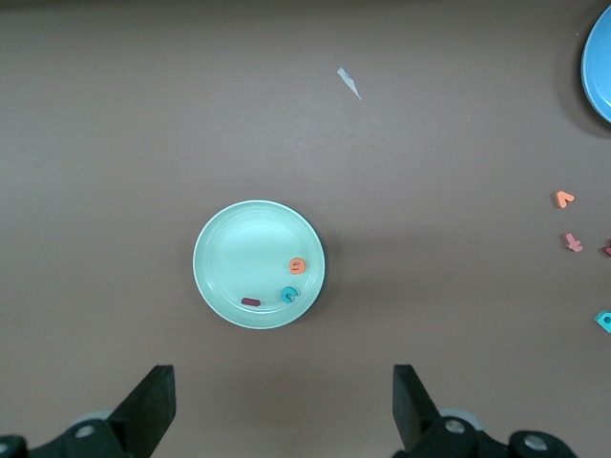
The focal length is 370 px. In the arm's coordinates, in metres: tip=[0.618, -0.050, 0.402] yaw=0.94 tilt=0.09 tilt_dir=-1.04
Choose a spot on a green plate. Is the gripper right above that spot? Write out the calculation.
Green plate: pixel (240, 259)
Going straight down, the gripper lands at: (311, 230)
Error right in the image ≈ -0.111 m
Error up in the image ≈ -0.048 m
Image right, in the arm's axes = (cos(yaw), sin(yaw)) = (cos(0.94), sin(0.94)) = (0.590, 0.808)
Image up, in the arm's axes = (-sin(yaw), cos(yaw)) = (-0.808, 0.590)
Move = error right * image right + error up * image up = -0.111 * (0.590, 0.808) + (-0.048) * (-0.808, 0.590) = (-0.027, -0.118) m
Target = tip + move = (0.618, -0.050) + (-0.027, -0.118) = (0.591, -0.168) m
Length of the move = sqrt((-0.027)^2 + (-0.118)^2) = 0.121 m
Lined up (within 0.02 m)? 0.121 >= 0.02, so no
